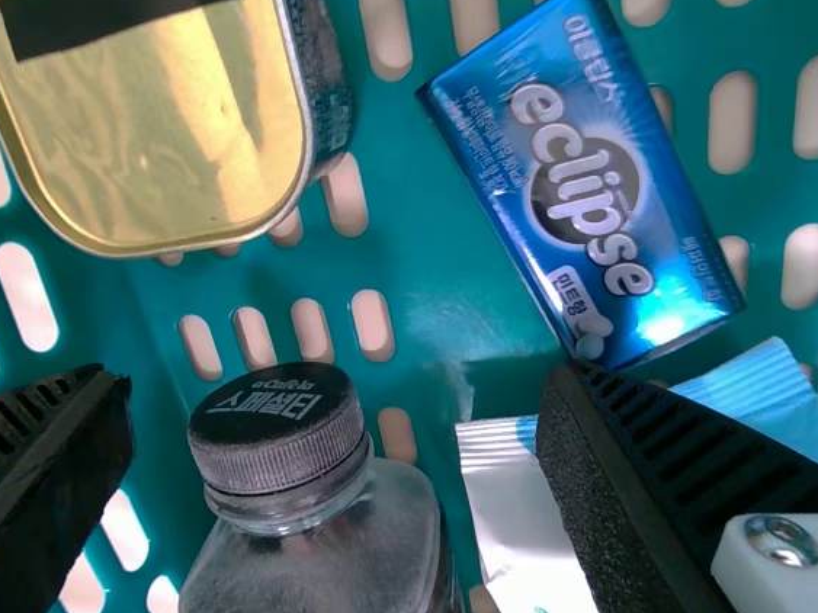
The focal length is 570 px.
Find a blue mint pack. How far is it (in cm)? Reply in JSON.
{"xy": [545, 116], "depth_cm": 11.1}
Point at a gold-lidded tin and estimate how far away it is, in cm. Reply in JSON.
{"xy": [175, 131], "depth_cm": 9.4}
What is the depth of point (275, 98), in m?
0.090
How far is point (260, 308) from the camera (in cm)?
16.2
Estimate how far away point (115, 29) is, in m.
0.089
